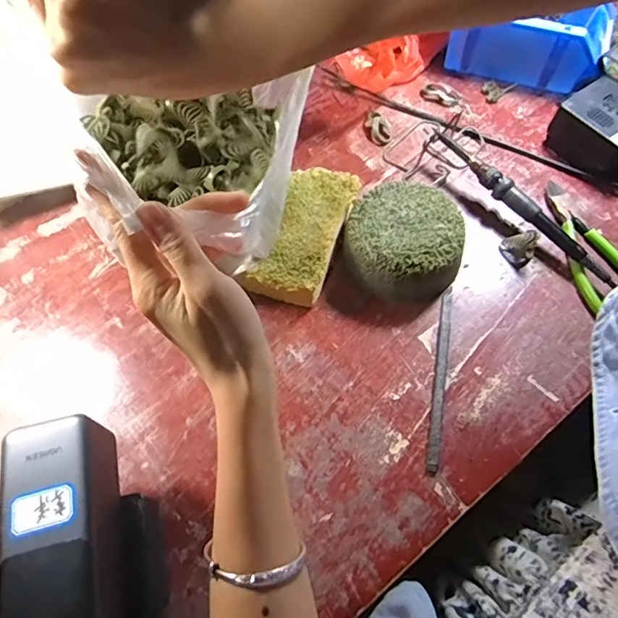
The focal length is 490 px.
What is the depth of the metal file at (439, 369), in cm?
41.5
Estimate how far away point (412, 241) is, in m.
0.428
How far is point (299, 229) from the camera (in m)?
0.434
